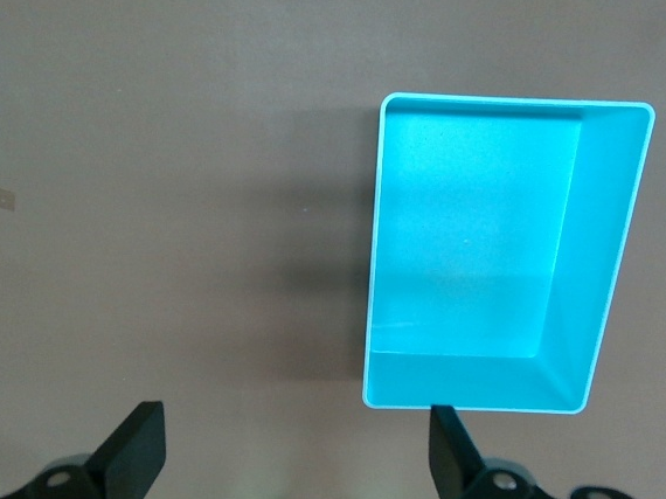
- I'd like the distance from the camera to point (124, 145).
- It's roughly 50.0cm from the lens.
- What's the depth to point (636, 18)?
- Roughly 46.1cm from the viewpoint.
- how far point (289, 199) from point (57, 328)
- 34.2cm
